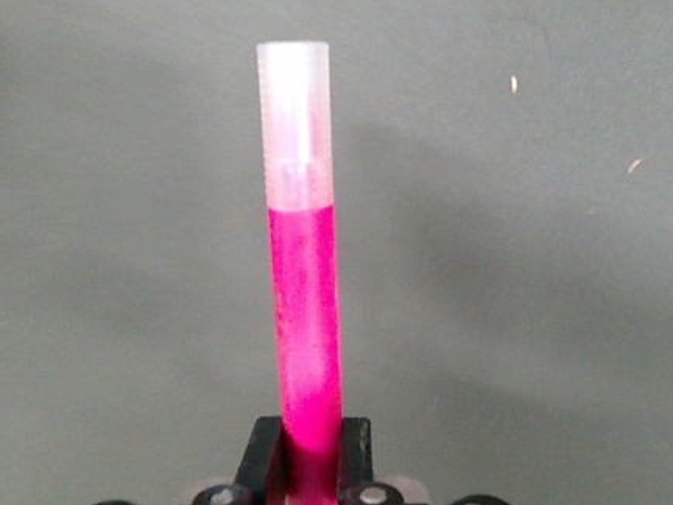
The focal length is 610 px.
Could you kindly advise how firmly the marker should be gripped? Gently but securely, without crushing it
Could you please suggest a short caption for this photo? Pink marker held by black gripper
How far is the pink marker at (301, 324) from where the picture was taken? Maybe 14 centimeters.
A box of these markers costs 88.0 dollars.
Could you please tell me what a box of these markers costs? 88.0 dollars
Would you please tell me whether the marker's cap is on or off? The marker's cap is on.
